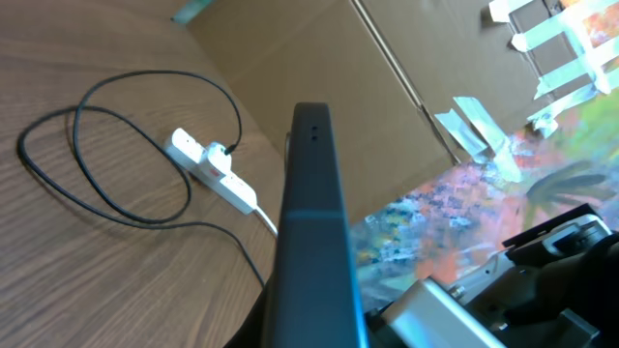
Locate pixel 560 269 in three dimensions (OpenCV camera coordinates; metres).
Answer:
(0.139, 0.053, 0.173)

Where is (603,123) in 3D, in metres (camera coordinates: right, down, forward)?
(0.847, -0.148, 0.901)

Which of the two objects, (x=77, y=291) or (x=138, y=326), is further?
(x=138, y=326)

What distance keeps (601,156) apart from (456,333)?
115.6cm

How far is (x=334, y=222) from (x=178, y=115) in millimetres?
610

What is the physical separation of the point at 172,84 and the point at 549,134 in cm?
103.9

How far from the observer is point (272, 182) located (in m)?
0.834

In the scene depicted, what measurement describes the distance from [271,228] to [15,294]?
0.447 metres

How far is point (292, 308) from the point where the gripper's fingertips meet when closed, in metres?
0.037

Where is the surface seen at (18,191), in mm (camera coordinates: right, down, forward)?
(-275, 16, 293)

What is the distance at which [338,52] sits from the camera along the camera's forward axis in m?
0.904

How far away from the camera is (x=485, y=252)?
3.461 feet

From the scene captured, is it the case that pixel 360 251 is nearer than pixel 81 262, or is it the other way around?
pixel 81 262

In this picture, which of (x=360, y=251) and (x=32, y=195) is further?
(x=360, y=251)

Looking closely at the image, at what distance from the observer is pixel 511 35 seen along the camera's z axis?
2.798 ft

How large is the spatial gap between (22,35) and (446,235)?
111.6cm

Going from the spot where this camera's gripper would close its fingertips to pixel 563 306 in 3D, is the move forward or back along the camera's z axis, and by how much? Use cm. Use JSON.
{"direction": "forward", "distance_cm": 6.9}

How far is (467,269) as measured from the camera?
1081 mm

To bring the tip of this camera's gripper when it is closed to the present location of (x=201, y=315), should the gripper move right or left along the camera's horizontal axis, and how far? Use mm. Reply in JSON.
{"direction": "left", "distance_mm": 22}

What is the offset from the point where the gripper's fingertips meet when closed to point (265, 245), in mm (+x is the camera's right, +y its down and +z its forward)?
(-88, 106, 526)

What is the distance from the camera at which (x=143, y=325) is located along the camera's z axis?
1.060 feet

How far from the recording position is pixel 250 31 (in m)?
0.915

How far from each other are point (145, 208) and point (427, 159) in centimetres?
80.9

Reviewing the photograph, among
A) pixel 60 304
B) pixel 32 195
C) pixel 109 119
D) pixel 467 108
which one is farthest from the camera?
pixel 467 108

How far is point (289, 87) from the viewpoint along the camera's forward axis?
94.6 centimetres

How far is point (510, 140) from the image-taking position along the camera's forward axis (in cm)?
93.8

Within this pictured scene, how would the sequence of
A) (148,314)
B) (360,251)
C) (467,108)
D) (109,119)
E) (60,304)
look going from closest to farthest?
(60,304) < (148,314) < (109,119) < (467,108) < (360,251)
